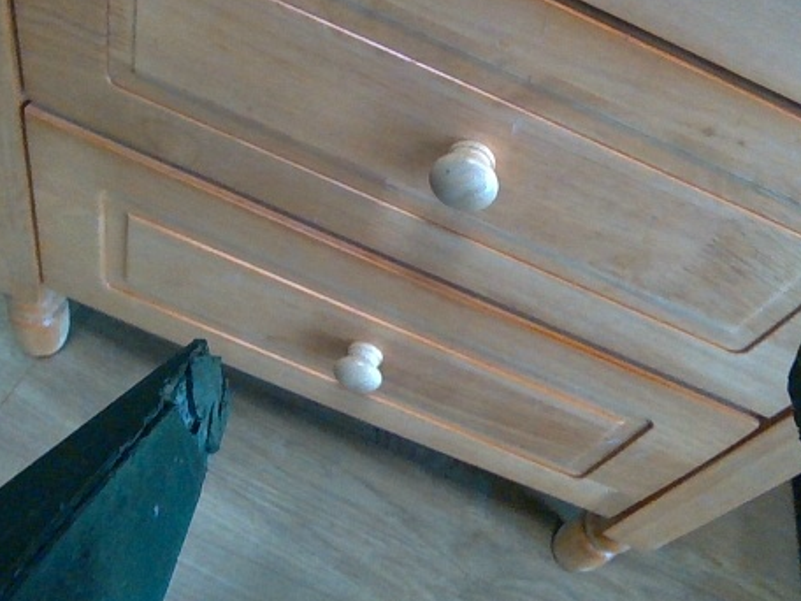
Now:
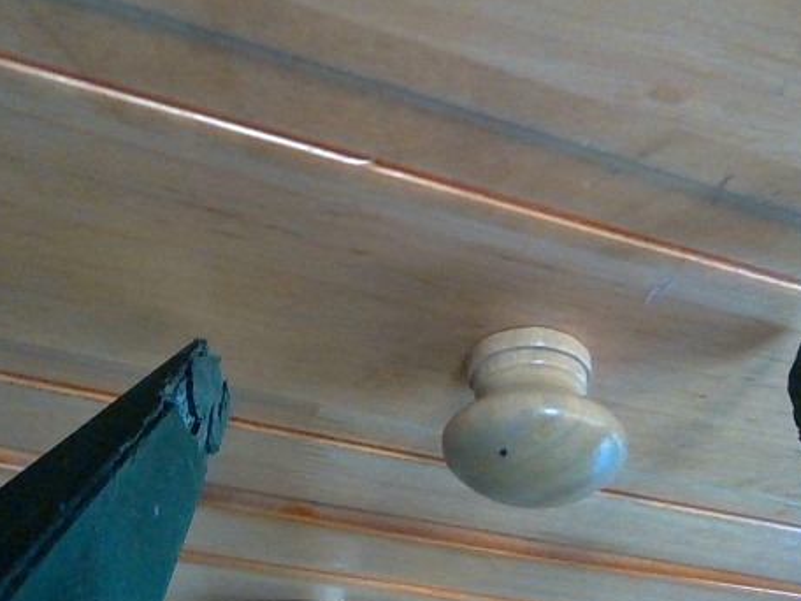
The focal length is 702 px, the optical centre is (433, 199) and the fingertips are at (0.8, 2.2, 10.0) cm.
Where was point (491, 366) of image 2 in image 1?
[453, 149]
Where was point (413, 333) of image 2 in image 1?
[426, 138]
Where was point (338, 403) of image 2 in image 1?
[394, 177]
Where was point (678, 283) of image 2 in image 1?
[523, 123]
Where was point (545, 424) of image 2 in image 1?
[463, 162]
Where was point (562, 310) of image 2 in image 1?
[482, 132]
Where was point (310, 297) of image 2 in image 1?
[388, 116]
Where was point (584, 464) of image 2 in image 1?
[477, 181]
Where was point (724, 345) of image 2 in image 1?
[547, 158]
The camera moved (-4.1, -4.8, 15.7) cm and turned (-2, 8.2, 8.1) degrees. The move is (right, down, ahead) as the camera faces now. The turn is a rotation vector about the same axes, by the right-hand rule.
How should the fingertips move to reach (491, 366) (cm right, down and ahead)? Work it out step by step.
Match in image 1: (453, 149)
Lens distortion: small
Corrected for the turn = (453, 149) rotated by (2, -8.2, -8.1) degrees = (343, 129)
Parallax in y = 129 - 366 = -237 px
Pixels from centre = 129 - 199 = -70 px
Depth = (focal length * move down - pixels from centre * move ahead) / parallax = (702 * (-4.8) - (-70) * 15.7) / (-237) = (-3369.6 - (-1099)) / (-237) = -2270.6 / (-237) = 9.6 cm
Right of the camera = (x - centre x) * depth / focal length = (491 - 433) * 9.6 / 702 = 0.8 cm
Down from the camera = (y - centre y) * depth / focal length = (366 - 199) * 9.6 / 702 = 2.3 cm
From the fingertips = (right, down, depth) - fingertips = (0.8, 2.3, 9.6) - (0.8, 2.2, 10.0) = (0.0, 0.1, -0.4) cm
Between the fingers? yes
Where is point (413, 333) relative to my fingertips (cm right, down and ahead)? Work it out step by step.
Match in image 1: (426, 138)
Lens distortion: small
Corrected for the turn = (426, 138) rotated by (2, -8.2, -8.1) degrees = (314, 121)
Parallax in y = 121 - 333 = -212 px
Pixels from centre = 121 - 199 = -78 px
Depth = (focal length * move down - pixels from centre * move ahead) / parallax = (702 * (-4.8) - (-78) * 15.7) / (-212) = (-3369.6 - (-1224.6)) / (-212) = -2145 / (-212) = 10.1 cm
Right of the camera = (x - centre x) * depth / focal length = (413 - 433) * 10.1 / 702 = -0.3 cm
Down from the camera = (y - centre y) * depth / focal length = (333 - 199) * 10.1 / 702 = 1.9 cm
From the fingertips = (right, down, depth) - fingertips = (-0.3, 1.9, 10.1) - (0.8, 2.2, 10.0) = (-1.1, -0.3, 0.1) cm
Between the fingers? yes
